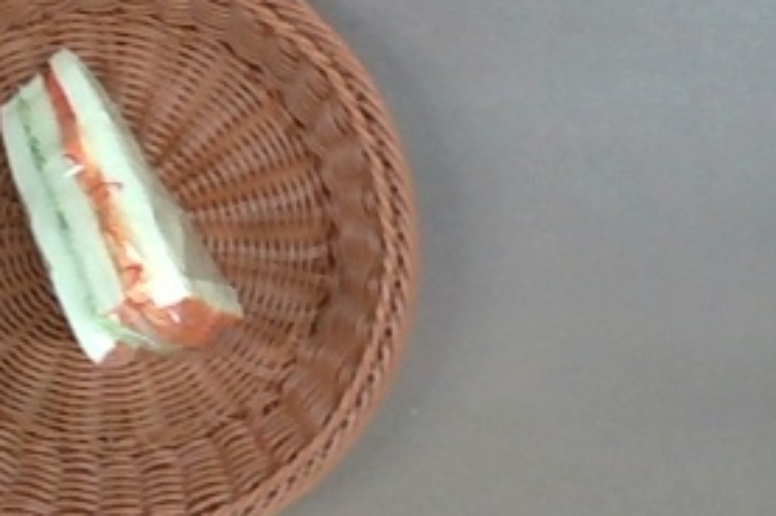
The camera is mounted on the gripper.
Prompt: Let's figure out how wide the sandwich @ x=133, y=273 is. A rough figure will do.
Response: 57 mm

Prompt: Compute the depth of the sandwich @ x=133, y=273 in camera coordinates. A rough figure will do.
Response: 422 mm

